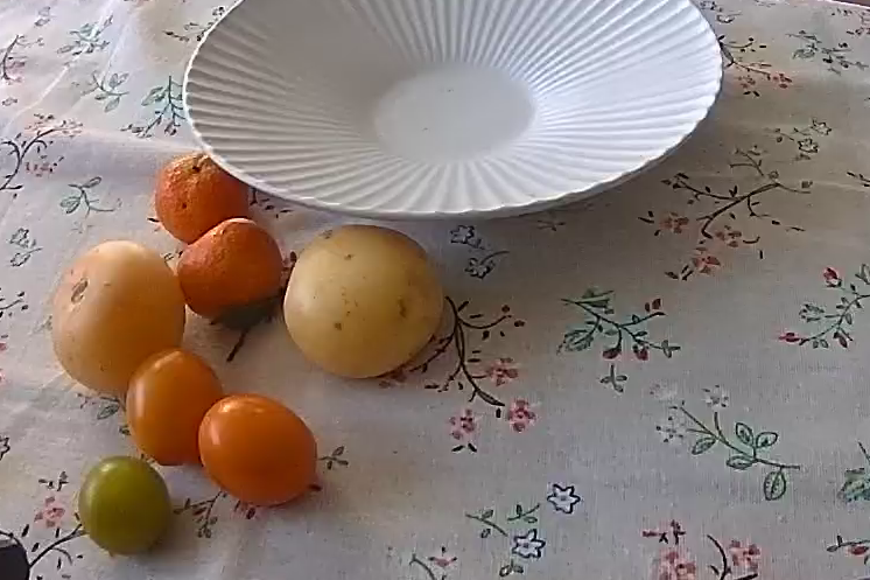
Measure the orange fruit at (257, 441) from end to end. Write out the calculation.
Actual span ~ 3.1 cm
Opposite edges: (257, 396), (257, 504)
Apparent span = 504 - 396 = 108 px
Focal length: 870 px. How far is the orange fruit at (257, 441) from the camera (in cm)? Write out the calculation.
Distance from the camera = focal length * actual span / apparent span = 870 * 3.1 / 108 = 25.0 cm
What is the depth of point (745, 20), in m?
0.41
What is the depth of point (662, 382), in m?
0.28
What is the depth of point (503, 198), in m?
0.27
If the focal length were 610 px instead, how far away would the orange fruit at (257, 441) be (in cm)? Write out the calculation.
Distance from the camera = focal length * actual span / apparent span = 610 * 3.1 / 108 = 17.5 cm
